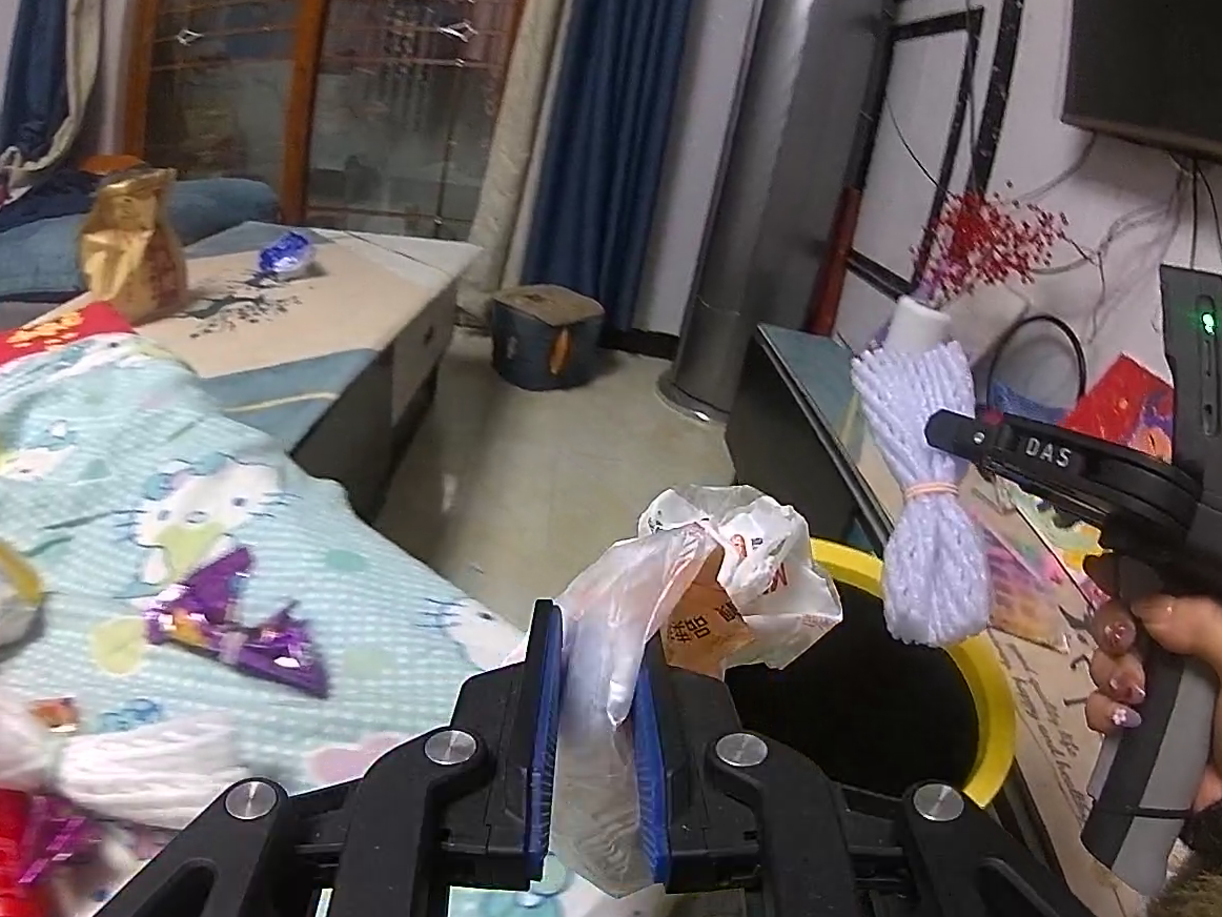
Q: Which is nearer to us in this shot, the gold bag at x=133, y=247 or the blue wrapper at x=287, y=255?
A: gold bag
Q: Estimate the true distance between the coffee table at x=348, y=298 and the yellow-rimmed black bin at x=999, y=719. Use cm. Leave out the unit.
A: 114.4
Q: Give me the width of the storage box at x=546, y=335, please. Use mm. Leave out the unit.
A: 330
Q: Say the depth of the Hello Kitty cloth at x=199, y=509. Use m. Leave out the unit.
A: 0.296
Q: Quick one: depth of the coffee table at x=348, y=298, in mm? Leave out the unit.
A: 1096
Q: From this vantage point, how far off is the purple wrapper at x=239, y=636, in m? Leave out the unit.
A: 0.216
